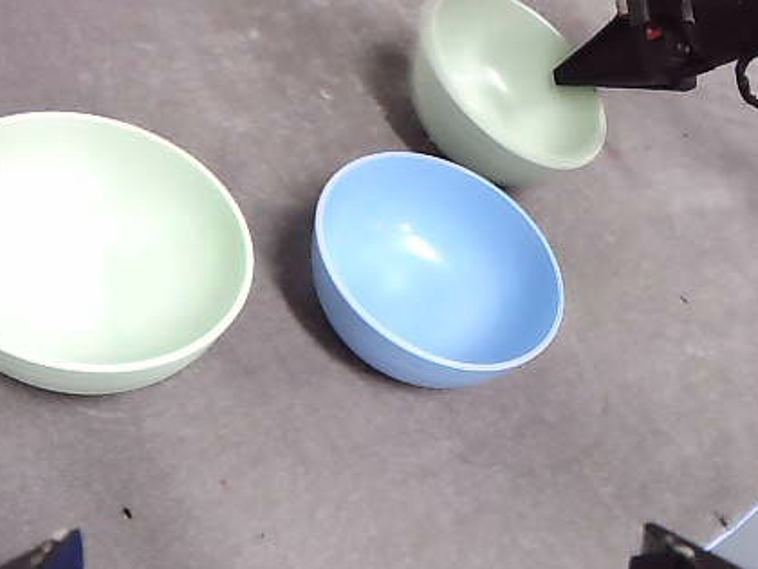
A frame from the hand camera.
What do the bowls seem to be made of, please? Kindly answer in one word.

Plastic

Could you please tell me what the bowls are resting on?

A greyish surface

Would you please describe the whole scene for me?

Three empty bowls, one blue and two pale green, sit on a greyish surface with a few small dark specks. A black gripper-like device reaches in from the upper right and touches one of the green bowls, which is tilted. Dark tips of another device show at the bottom corners.

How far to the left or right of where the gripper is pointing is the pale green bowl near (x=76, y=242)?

5.4 inches to the left

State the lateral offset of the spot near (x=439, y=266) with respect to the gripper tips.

1.8 inches to the right

